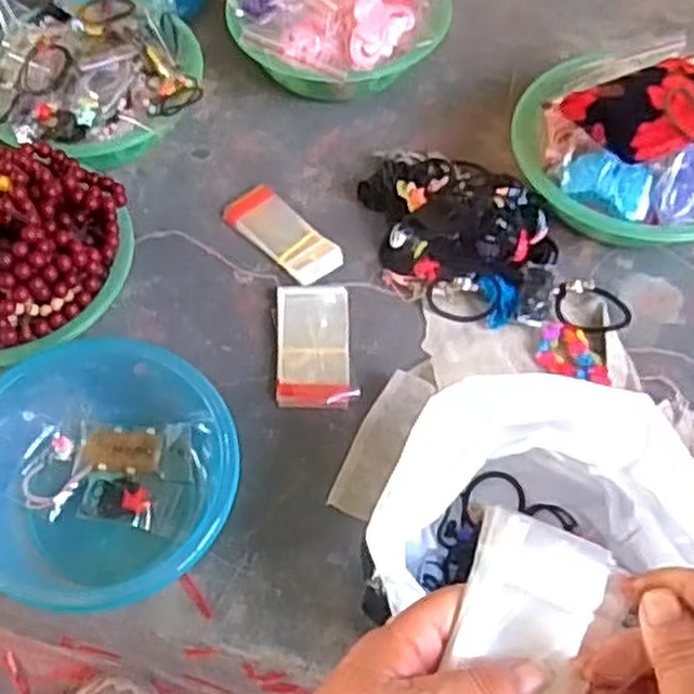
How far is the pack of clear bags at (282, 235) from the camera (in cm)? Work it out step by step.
Edges: (237, 197), (329, 275)
Actual span ~ 12.0 cm
Span in the image = sqrt((329 - 237)**2 + (275 - 197)**2) = 121 px
Focal length ~ 820 px
Depth = focal length * actual span / span in the image = 820 * 12.0 / 121 = 81.3 cm
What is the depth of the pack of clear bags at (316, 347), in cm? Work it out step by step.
Edges: (316, 285), (316, 409)
Actual span ~ 11.3 cm
Span in the image = 409 - 285 = 124 px
Depth = focal length * actual span / span in the image = 820 * 11.3 / 124 = 74.7 cm
